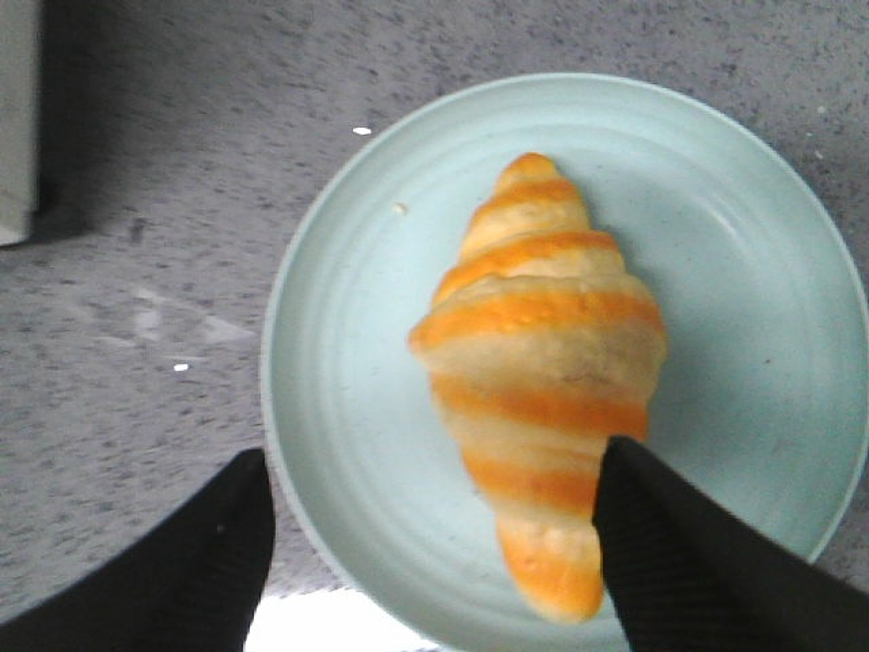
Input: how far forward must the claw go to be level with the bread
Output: 0.086 metres
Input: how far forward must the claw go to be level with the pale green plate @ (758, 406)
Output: 0.109 metres
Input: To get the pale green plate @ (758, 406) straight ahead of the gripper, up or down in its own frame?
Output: Down
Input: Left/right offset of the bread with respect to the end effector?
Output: Right: 0.031 metres
